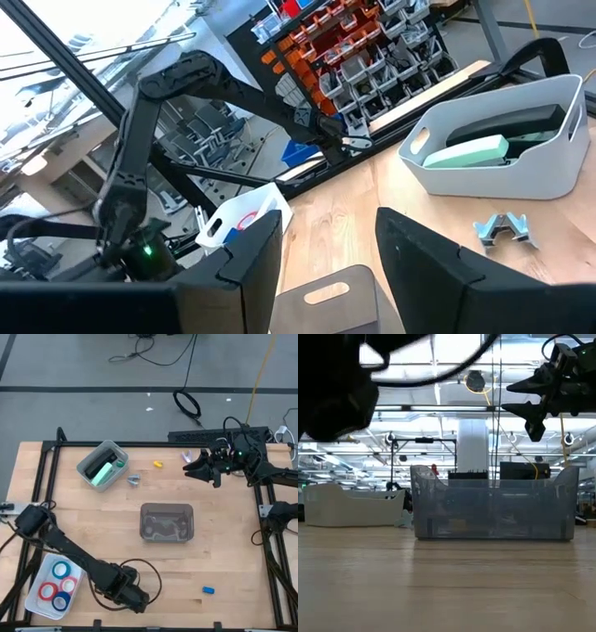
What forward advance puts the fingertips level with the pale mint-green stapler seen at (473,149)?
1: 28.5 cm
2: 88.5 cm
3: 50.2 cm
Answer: 1
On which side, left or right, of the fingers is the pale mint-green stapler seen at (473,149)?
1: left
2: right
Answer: 2
